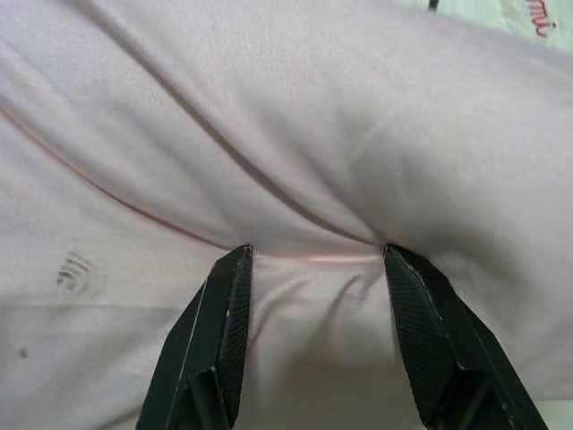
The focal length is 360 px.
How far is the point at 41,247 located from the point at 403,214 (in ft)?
0.321

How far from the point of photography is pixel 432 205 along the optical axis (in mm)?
88

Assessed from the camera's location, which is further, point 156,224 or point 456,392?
point 156,224

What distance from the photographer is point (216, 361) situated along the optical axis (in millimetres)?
70

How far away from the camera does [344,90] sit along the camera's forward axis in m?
0.084

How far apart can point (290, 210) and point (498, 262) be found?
0.057 meters

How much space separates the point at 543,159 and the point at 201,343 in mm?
83

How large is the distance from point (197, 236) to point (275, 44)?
0.061 meters

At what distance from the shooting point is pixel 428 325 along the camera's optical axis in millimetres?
81

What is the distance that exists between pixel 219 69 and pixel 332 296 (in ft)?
0.241

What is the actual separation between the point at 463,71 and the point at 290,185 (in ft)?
0.166

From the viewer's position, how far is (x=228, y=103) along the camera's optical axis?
0.292ft

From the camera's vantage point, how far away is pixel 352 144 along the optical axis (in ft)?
0.290

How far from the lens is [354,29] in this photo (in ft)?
0.283

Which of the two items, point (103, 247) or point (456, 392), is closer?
point (456, 392)

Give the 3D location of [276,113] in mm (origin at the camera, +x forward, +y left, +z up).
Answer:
(89, 3, 24)

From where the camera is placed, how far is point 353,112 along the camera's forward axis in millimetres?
85

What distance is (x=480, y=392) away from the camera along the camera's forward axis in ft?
0.225

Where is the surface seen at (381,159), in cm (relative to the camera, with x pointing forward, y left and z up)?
(8.8, -2.3, 1.2)

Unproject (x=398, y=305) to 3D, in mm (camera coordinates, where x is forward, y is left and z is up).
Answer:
(99, -31, -26)
